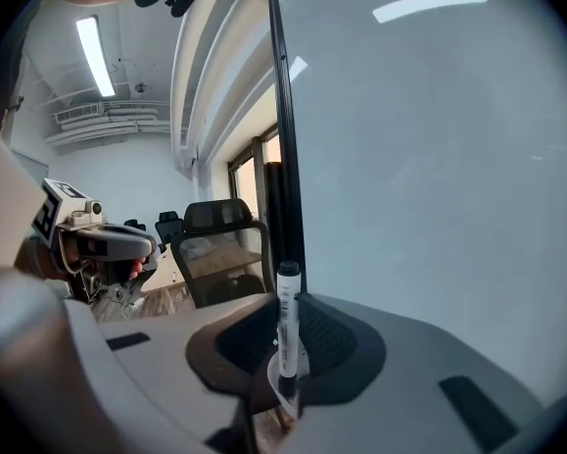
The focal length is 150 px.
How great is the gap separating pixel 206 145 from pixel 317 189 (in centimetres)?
228.6

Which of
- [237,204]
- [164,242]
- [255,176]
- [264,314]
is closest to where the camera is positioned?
[264,314]

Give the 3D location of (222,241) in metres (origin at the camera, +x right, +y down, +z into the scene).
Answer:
(-0.335, 0.081, 0.787)

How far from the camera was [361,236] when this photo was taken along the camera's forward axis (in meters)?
0.083

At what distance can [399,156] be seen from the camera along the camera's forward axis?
0.190 ft

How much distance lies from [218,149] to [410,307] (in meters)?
1.942

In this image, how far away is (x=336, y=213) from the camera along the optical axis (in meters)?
0.096

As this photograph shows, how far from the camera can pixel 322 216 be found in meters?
0.105

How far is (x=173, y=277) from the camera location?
740mm

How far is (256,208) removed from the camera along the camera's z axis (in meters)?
1.669

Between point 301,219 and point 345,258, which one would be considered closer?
point 345,258

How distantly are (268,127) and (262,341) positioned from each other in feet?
4.713

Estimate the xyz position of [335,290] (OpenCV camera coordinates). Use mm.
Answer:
(40, 50, 107)

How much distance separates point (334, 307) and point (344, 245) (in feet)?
0.132

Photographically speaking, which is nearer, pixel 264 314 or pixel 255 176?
pixel 264 314

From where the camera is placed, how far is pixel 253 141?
135.5cm

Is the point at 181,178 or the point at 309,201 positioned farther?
the point at 181,178

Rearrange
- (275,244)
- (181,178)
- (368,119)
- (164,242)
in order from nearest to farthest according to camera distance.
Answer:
1. (368,119)
2. (275,244)
3. (164,242)
4. (181,178)

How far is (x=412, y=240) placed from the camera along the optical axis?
0.060 meters

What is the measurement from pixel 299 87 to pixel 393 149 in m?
0.095

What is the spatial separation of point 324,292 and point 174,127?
6.070 ft

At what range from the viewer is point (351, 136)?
7.6cm

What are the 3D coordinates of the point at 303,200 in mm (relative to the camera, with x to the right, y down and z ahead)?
(16, -21, 118)
